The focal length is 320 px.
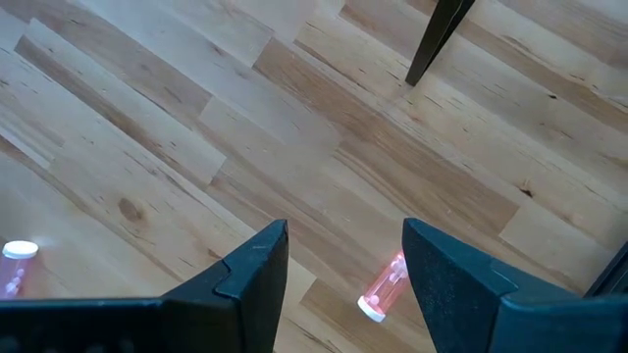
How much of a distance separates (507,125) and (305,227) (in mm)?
213

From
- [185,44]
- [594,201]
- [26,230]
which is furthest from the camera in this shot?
[26,230]

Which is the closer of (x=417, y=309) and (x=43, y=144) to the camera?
(x=417, y=309)

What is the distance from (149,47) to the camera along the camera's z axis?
1.096 feet

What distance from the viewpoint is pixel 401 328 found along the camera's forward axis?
30.3cm

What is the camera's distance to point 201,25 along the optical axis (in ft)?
1.072

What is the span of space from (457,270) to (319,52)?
11.07 inches

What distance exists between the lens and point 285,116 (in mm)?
316

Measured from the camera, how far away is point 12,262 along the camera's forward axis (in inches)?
13.60

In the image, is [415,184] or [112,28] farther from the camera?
[112,28]

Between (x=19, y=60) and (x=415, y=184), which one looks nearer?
(x=415, y=184)

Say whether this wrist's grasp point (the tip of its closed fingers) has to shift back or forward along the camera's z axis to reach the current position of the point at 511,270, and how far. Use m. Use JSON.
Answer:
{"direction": "back", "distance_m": 0.040}

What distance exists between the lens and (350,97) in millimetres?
308

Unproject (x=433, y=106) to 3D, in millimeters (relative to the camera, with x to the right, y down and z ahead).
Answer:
(106, -66, 300)

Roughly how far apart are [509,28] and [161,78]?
346 millimetres

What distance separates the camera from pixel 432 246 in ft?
0.275

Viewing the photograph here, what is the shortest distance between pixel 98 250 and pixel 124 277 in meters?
0.041

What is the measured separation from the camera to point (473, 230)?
0.296 metres

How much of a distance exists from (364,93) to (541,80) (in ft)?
0.528

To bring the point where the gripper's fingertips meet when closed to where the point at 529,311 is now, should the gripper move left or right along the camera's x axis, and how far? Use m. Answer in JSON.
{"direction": "right", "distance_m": 0.024}

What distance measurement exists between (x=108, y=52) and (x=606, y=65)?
0.491 metres

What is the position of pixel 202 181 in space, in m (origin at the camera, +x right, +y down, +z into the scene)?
(-0.121, 0.006, 0.326)

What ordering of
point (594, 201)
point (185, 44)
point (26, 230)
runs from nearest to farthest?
point (594, 201)
point (185, 44)
point (26, 230)

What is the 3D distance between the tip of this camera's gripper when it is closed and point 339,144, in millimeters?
207

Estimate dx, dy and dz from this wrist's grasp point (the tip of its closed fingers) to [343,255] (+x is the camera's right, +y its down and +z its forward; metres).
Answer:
(0.012, 0.058, 0.200)

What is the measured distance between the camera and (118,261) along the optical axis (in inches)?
13.29

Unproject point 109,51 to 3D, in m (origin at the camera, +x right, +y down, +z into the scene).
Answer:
(-0.228, -0.135, 0.340)
